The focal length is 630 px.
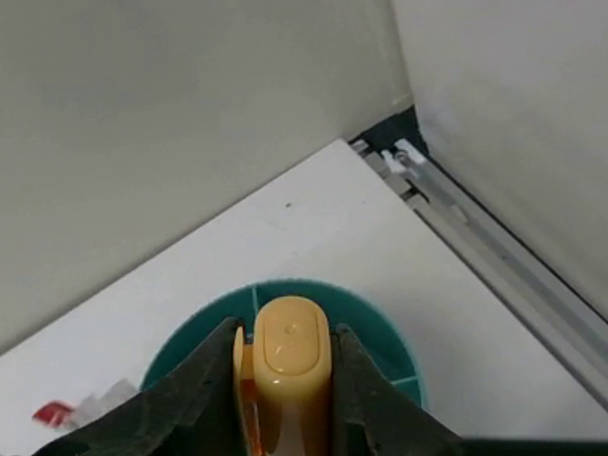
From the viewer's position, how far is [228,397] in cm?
11.7

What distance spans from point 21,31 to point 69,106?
53mm

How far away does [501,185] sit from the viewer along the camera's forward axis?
46.5cm

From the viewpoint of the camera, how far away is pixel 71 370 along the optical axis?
455 mm

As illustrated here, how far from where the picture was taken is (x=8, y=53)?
0.338 metres

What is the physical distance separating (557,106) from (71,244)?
1.083ft

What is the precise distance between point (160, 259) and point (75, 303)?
7.4 centimetres

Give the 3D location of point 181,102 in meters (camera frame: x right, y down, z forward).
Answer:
(-0.080, -0.081, 0.414)

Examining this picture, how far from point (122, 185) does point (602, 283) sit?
1.082ft

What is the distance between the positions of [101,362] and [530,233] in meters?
0.330

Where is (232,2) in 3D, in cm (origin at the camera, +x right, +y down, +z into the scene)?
(-4.3, -13.6, 38.4)

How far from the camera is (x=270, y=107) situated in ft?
1.493

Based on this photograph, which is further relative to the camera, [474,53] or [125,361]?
[125,361]

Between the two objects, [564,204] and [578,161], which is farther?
[564,204]

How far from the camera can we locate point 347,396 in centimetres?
9.8

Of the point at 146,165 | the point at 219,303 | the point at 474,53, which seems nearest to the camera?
the point at 219,303

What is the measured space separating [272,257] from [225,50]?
15.1 cm

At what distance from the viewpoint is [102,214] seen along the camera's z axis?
0.443m

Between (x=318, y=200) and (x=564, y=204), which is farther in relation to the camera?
(x=318, y=200)

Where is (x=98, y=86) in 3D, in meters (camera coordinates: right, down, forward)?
(-0.122, -0.084, 0.377)

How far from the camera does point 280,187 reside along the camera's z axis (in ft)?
1.650

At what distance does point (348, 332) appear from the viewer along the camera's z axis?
0.459 ft

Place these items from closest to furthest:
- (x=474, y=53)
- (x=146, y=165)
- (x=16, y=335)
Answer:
(x=474, y=53) → (x=146, y=165) → (x=16, y=335)
